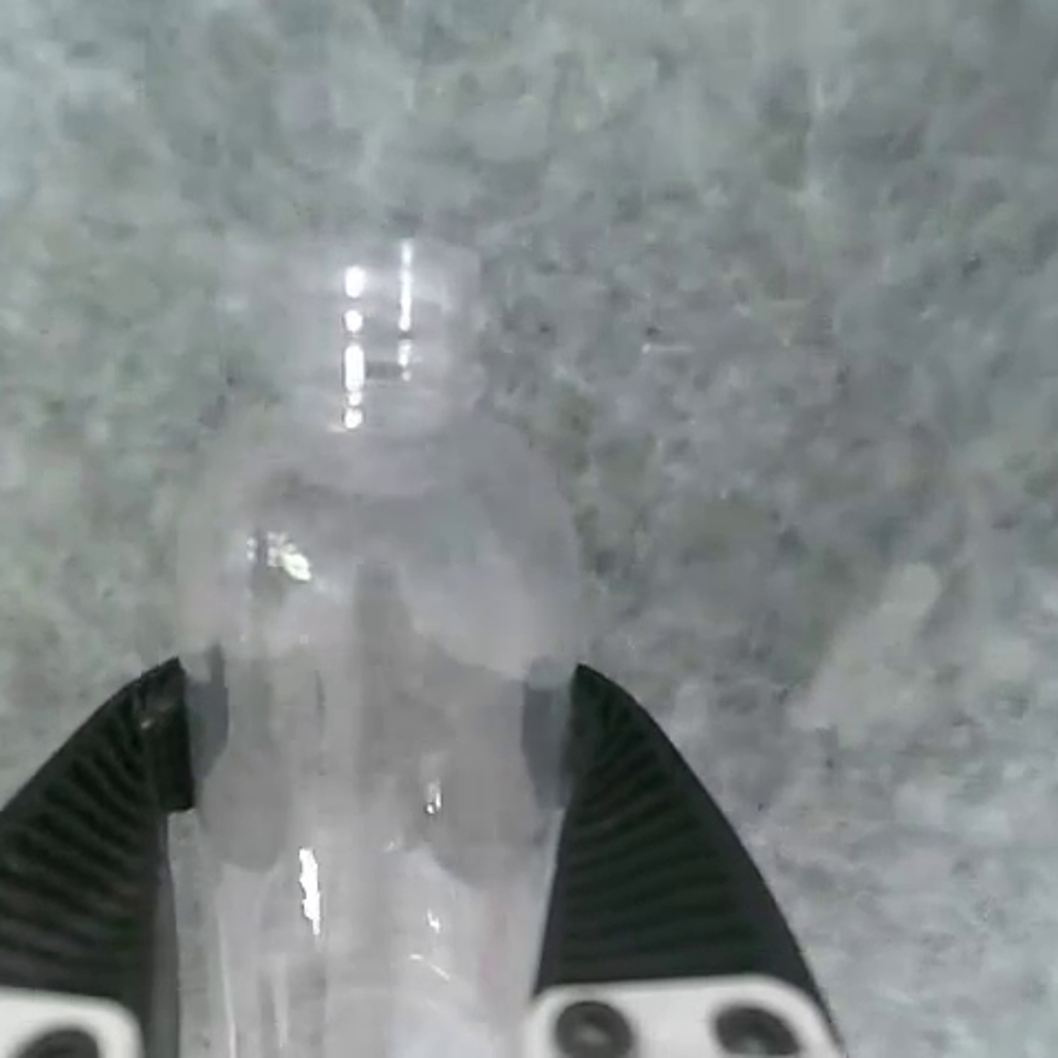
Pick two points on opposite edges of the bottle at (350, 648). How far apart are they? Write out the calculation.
Real span ≈ 5.1 cm
Opposite edges: (179, 648), (578, 648)
Span in the image = 578 - 179 = 399 px
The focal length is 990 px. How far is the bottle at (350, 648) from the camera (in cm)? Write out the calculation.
Depth = focal length × real span / span in the image = 990 × 5.1 / 399 = 12.7 cm
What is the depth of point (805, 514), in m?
0.127
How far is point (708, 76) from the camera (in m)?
0.108
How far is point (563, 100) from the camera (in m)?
0.109
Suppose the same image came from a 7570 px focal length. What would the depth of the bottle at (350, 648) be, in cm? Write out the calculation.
Depth = focal length × real span / span in the image = 7570 × 5.1 / 399 = 96.8 cm
